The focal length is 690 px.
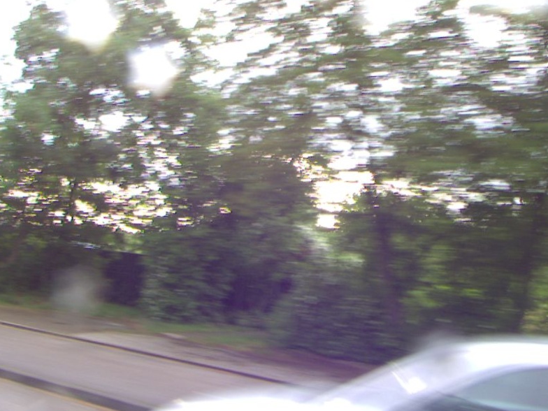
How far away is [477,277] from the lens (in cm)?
1470

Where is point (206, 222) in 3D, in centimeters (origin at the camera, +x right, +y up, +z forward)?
(-197, -51, 2027)

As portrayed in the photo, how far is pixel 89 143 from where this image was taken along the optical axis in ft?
82.8

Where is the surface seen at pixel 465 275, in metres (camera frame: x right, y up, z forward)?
(4.49, -1.58, 16.04)

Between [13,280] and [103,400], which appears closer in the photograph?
[103,400]

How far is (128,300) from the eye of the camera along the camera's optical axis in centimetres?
2614

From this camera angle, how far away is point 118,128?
88.6 feet

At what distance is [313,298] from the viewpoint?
57.5 feet

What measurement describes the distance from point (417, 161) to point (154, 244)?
9.59 metres

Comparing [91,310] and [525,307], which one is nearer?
[525,307]

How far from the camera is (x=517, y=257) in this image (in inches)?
578

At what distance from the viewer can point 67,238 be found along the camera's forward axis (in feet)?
81.7

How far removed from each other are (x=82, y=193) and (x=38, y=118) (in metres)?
7.67

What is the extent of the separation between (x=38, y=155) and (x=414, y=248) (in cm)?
1133

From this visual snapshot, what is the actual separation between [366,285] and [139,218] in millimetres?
8781

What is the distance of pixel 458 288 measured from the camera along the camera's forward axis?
52.9 ft

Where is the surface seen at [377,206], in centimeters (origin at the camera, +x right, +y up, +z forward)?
(219, -4, 1474)

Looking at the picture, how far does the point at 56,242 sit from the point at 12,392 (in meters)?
15.4

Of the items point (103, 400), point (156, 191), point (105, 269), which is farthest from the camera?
point (105, 269)

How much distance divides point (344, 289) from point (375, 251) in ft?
4.43

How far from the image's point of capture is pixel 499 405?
435cm

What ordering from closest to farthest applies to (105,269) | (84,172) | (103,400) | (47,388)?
1. (103,400)
2. (47,388)
3. (84,172)
4. (105,269)

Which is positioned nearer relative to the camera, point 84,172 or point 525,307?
point 525,307
